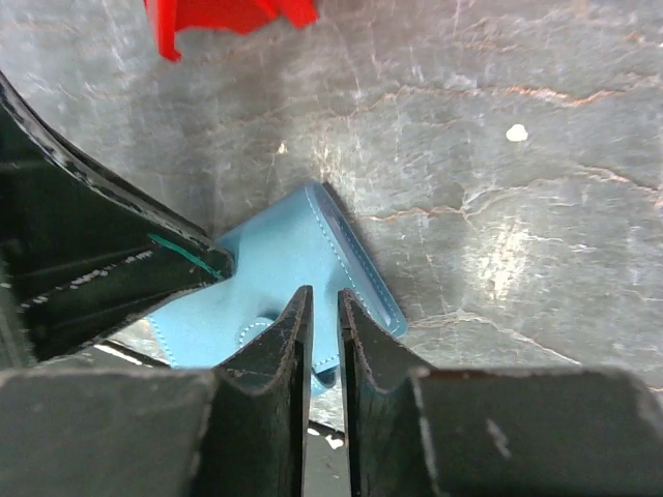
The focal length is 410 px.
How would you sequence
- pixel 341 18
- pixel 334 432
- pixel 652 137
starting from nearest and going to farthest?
pixel 652 137
pixel 341 18
pixel 334 432

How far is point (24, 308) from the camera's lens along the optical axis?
0.401 ft

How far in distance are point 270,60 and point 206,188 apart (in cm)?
6.7

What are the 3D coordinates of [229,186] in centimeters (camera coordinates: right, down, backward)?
(-4.8, -3.0, -19.5)

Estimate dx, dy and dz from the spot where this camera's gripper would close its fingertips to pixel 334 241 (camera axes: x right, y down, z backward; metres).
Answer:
(0.004, -0.021, -0.016)

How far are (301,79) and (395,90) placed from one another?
42 millimetres

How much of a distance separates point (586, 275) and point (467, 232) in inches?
1.90

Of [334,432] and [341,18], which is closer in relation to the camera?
[341,18]

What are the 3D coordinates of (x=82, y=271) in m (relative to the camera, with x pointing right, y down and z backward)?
(-0.082, 0.007, -0.134)

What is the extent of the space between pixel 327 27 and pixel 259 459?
0.171 meters

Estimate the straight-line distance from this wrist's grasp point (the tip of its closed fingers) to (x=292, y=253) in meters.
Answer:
0.031

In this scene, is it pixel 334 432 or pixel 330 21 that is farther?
pixel 334 432

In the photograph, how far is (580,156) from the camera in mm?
154

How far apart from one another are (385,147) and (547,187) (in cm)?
6.6

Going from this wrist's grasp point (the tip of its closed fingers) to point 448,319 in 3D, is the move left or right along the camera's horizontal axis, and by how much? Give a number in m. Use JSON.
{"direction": "right", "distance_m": 0.053}

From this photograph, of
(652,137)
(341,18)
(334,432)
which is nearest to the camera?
(652,137)

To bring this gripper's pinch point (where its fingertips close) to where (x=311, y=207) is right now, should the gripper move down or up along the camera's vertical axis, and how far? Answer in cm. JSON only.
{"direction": "up", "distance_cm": 3.5}

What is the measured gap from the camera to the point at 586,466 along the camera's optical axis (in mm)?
30

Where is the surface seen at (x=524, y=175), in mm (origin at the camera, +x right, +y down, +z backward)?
(77, -29, -160)

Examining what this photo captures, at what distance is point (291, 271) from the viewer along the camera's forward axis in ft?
0.567

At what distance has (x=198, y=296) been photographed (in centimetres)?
18.9

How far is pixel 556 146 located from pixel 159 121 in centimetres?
18.0

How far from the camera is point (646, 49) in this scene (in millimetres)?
144

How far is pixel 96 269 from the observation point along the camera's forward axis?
137mm

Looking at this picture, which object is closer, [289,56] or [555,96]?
[555,96]

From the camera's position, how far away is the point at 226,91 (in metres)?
0.189

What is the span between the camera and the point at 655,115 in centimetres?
14.6
